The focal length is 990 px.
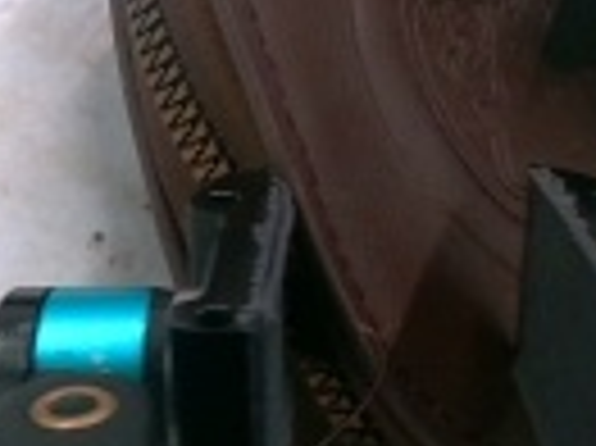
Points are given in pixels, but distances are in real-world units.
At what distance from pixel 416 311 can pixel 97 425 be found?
0.128 ft

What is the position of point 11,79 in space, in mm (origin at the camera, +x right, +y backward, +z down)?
(-41, -142, -20)

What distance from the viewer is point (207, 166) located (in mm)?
107

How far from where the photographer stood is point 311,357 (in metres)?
0.09

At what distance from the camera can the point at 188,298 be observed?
0.07m

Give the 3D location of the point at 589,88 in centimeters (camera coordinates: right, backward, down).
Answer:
(4.2, -14.1, -1.9)

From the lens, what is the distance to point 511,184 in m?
0.11

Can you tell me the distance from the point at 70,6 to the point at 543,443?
10.2 cm

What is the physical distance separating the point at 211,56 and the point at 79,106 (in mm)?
42

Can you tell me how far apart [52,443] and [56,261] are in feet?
0.21

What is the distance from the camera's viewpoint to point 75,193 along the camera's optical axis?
5.25 inches

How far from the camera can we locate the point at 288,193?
0.09 meters

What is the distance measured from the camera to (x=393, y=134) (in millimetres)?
105

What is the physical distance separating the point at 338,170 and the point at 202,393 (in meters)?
0.04

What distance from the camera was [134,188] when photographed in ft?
0.45

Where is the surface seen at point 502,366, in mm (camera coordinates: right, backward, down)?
(21, -99, 14)

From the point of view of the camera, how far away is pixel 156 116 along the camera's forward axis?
0.362ft
